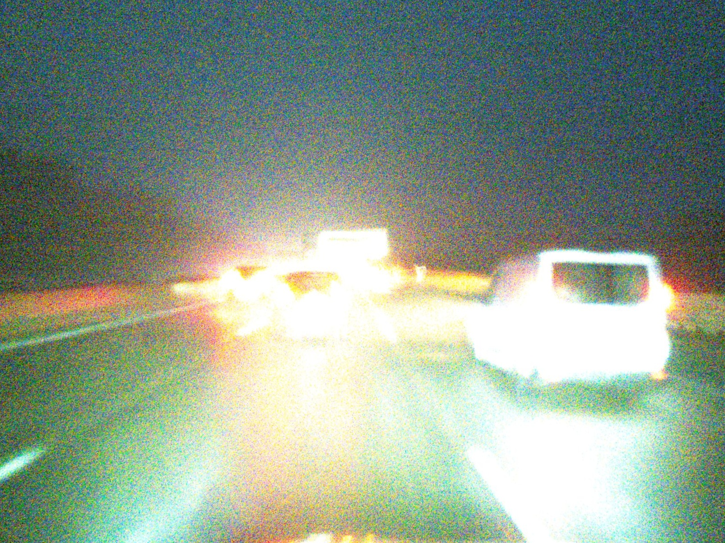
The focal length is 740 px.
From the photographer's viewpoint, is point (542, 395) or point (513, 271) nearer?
point (542, 395)

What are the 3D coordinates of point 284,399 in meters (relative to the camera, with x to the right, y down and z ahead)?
(-0.94, 1.48, 8.95)

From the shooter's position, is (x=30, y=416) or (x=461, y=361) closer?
(x=30, y=416)

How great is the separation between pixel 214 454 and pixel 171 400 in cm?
260

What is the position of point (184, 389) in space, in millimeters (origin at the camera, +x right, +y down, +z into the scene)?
(-2278, 1447, 9445)

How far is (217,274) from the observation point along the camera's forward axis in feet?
88.4

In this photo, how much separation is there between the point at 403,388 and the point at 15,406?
478cm

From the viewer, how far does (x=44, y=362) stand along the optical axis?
12.1m

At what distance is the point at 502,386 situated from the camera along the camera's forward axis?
10.3 m

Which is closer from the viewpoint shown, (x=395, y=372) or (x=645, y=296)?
(x=645, y=296)

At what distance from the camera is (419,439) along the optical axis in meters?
6.92

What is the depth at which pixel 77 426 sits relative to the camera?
7224 mm

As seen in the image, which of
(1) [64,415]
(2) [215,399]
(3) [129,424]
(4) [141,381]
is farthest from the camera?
(4) [141,381]

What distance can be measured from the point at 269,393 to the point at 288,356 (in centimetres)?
441

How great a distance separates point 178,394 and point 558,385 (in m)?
4.59

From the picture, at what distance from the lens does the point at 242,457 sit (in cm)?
628

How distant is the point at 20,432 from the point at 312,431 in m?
2.76

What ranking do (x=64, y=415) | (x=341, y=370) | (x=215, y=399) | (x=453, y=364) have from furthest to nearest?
(x=453, y=364) > (x=341, y=370) > (x=215, y=399) > (x=64, y=415)

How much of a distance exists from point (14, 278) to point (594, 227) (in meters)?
16.0

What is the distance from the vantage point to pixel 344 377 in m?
10.4

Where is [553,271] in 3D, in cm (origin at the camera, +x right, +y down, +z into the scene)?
(215, 0, 831)

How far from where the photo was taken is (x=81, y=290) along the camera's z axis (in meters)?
22.1

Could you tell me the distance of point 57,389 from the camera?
9403 millimetres
